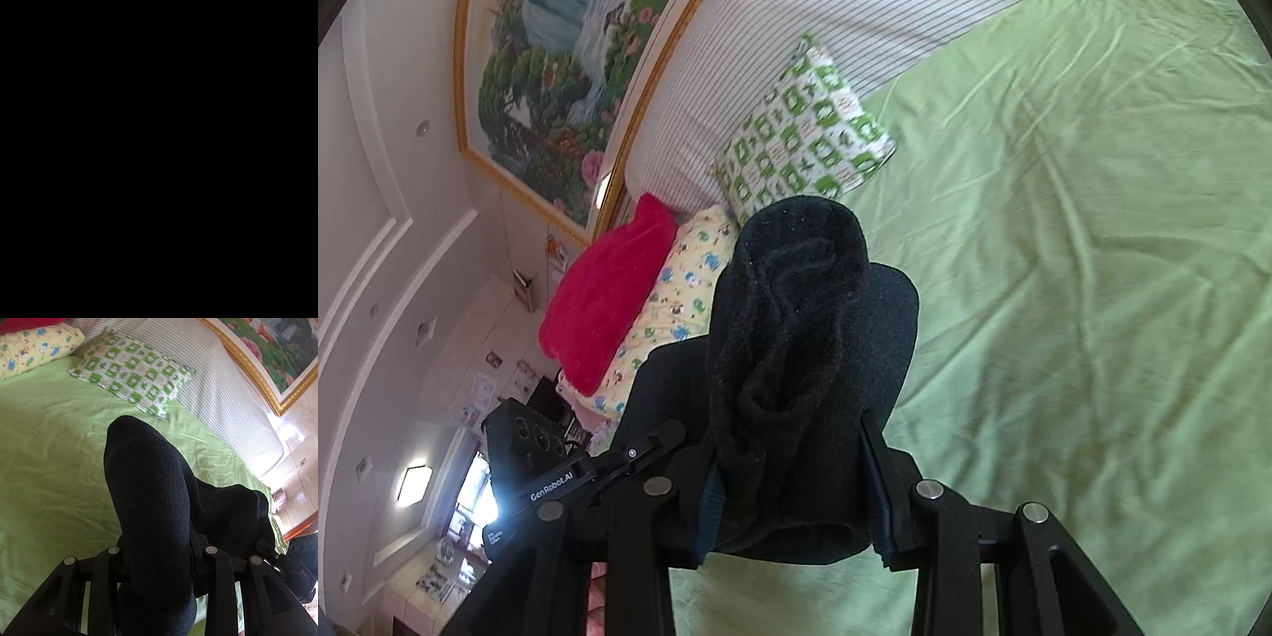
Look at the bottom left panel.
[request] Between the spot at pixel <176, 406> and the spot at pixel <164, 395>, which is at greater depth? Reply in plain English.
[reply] The spot at pixel <176, 406>, it's more distant.
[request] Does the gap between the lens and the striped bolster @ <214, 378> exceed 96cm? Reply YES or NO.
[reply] NO.
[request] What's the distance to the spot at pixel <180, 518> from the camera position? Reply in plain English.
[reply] I'd say 8.2cm.
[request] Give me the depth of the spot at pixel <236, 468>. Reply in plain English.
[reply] I'd estimate 63.9cm.
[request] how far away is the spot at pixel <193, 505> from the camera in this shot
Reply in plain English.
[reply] 13.9cm or so.
